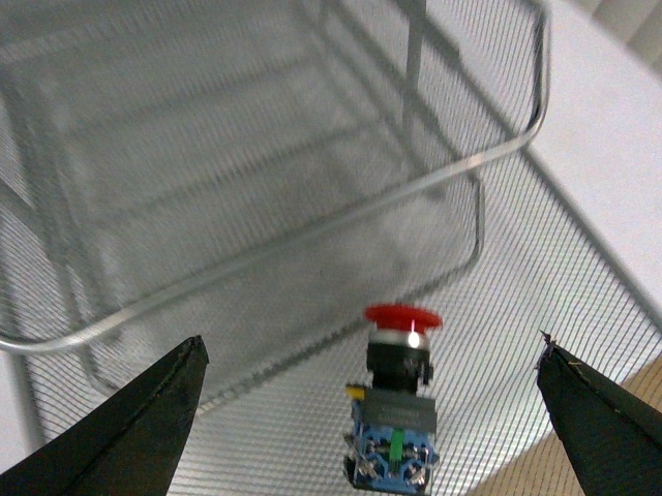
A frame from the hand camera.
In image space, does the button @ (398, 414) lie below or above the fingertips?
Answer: below
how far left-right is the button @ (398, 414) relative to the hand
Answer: 1.8 cm to the right
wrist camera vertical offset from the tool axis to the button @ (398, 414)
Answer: 6.8 cm down
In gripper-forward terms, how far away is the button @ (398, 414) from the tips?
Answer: 3.2 cm
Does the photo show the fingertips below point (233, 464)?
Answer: no
